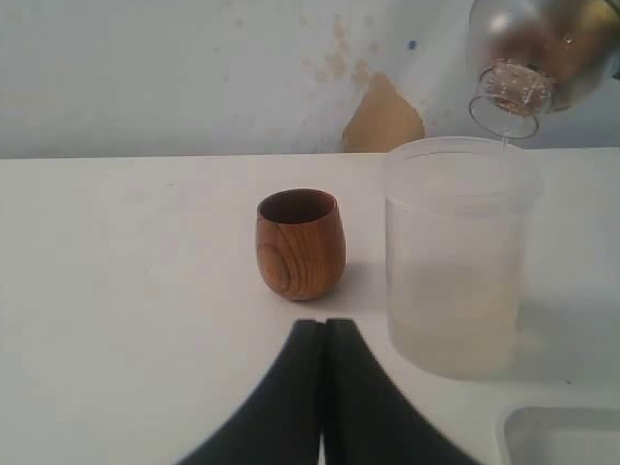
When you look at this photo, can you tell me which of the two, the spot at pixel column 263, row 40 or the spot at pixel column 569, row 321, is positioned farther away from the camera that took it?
the spot at pixel column 263, row 40
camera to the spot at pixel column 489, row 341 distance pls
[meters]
roughly 0.360 m
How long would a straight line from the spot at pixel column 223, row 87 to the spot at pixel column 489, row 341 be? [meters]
roughly 0.486 m
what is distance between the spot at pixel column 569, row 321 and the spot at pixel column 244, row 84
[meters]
roughly 0.477 m
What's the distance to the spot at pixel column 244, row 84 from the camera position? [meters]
roughly 0.691 m
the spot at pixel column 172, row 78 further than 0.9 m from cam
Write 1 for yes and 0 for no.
0
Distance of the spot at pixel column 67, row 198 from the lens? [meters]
roughly 0.636 m
